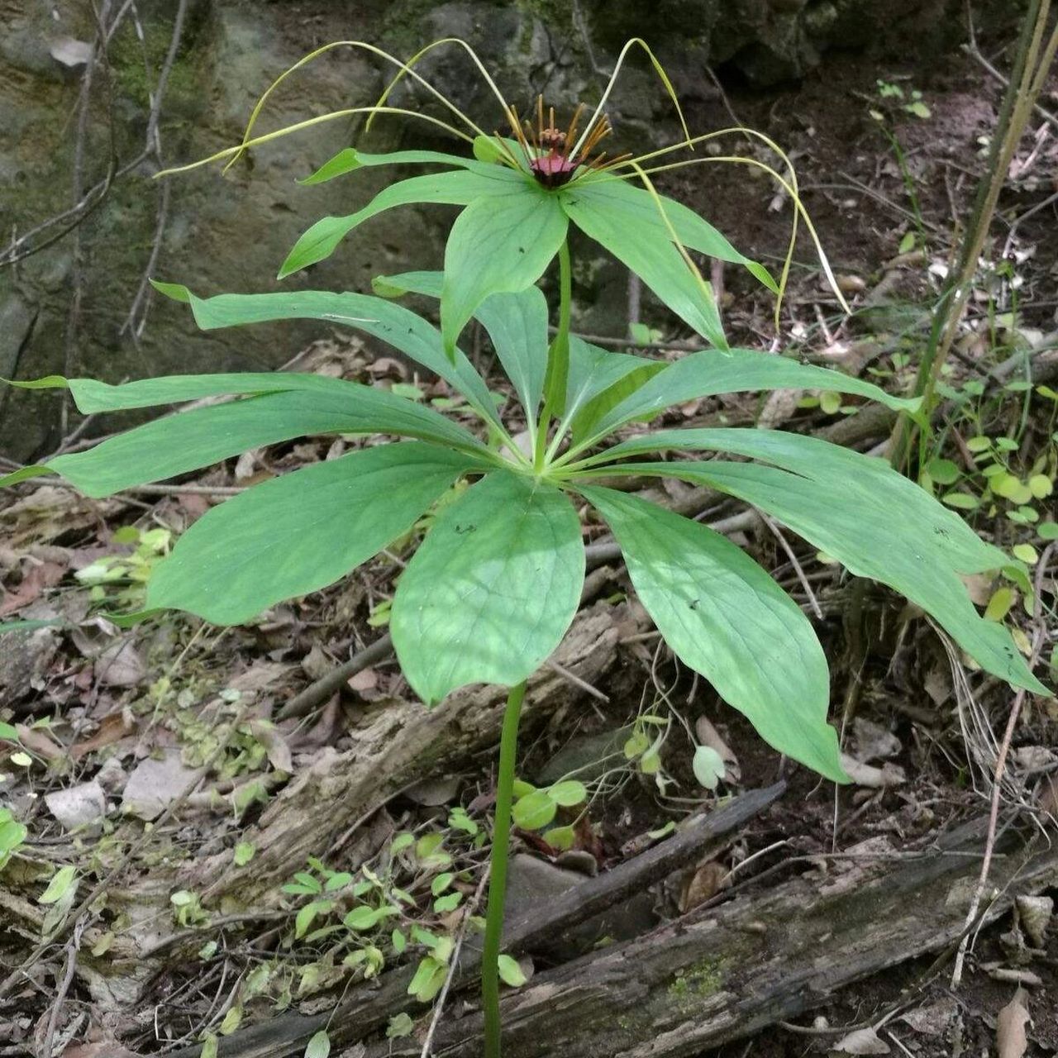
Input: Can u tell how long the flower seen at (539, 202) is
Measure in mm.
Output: Approximately 196 mm.
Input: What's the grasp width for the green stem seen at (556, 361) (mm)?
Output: The green stem seen at (556, 361): about 6 mm.
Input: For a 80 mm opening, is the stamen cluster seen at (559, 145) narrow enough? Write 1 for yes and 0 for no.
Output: 1
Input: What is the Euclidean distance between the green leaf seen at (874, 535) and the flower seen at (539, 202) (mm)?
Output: My estimate is 145 mm.
